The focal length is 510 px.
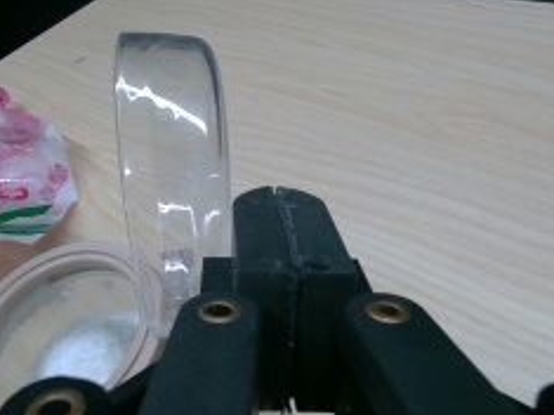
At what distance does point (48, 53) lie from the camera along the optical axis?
1.760ft

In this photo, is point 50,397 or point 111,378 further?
point 111,378

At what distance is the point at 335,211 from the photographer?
31.3 cm

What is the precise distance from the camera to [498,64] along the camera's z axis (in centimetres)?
38.4

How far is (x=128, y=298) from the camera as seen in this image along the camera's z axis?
0.20m

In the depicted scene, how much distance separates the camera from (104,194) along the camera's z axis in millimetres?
359

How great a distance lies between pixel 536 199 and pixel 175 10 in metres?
0.42

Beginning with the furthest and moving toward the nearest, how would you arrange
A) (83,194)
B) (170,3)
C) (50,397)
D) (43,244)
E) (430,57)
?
(170,3) > (430,57) > (83,194) > (43,244) > (50,397)

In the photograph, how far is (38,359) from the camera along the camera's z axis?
19.1cm

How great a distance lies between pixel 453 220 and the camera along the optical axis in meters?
0.29

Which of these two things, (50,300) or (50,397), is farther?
(50,300)

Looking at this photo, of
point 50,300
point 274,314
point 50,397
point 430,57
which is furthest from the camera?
point 430,57

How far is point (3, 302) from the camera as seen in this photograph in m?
0.19

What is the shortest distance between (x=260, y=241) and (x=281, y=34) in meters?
0.42

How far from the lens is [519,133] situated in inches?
13.10

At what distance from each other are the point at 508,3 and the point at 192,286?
428 mm

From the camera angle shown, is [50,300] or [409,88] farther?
[409,88]

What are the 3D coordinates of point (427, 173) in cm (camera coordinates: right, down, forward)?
(9.1, -2.1, 32.2)

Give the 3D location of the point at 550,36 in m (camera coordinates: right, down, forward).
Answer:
(0.202, -0.128, 0.397)

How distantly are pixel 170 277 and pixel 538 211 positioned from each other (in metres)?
0.24

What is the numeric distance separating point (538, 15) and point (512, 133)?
0.15 meters

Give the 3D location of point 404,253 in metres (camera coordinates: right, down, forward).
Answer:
(0.068, 0.025, 0.284)
